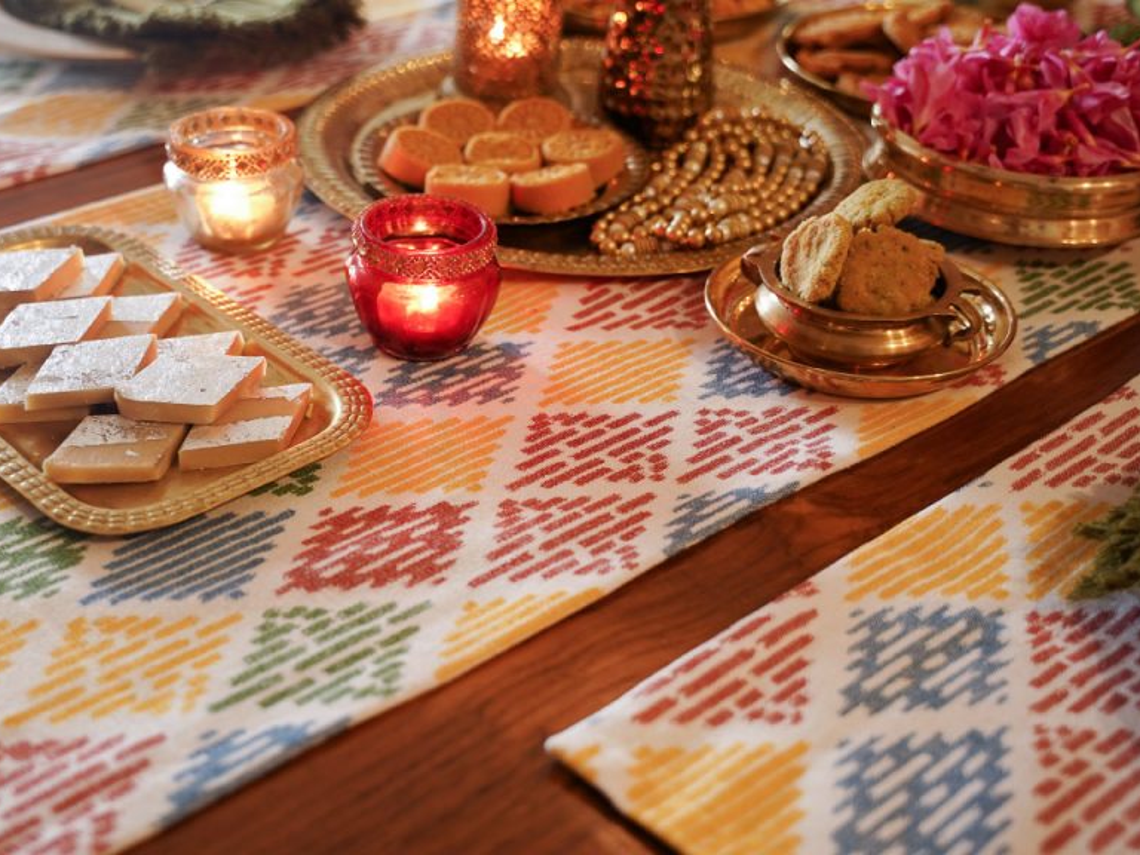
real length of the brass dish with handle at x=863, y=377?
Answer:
Somewhere around 119 millimeters.
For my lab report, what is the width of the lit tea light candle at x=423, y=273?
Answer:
Close to 63 millimeters.
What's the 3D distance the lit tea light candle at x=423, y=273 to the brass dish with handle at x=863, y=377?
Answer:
184 millimeters or so.
